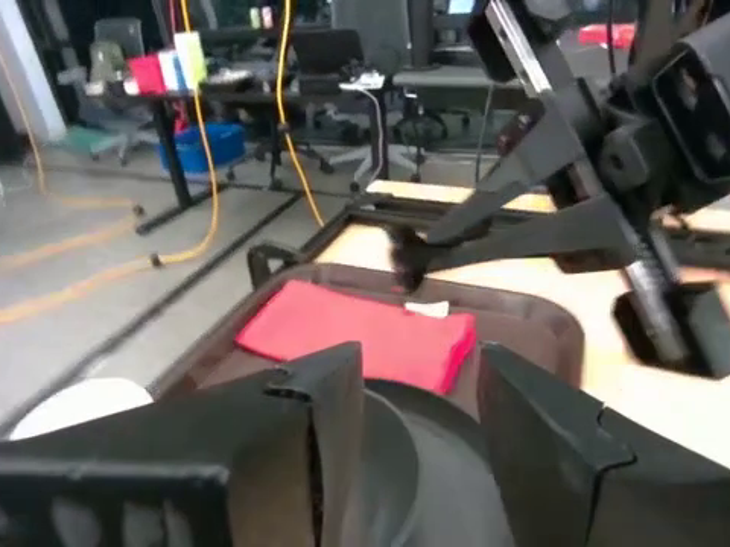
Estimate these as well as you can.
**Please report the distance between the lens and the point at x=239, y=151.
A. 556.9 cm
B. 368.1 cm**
B. 368.1 cm

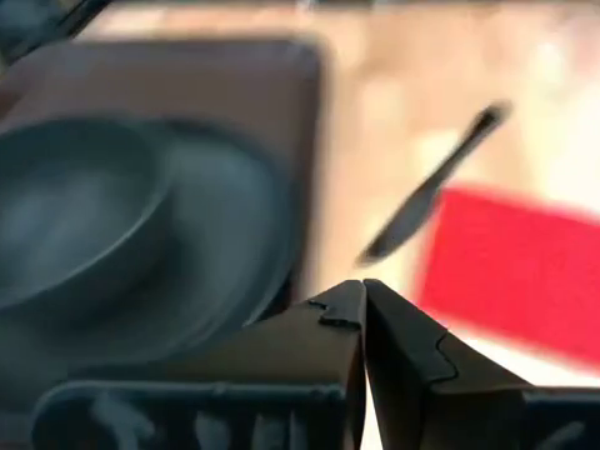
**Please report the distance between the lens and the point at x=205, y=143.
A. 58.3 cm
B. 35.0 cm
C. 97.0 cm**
B. 35.0 cm

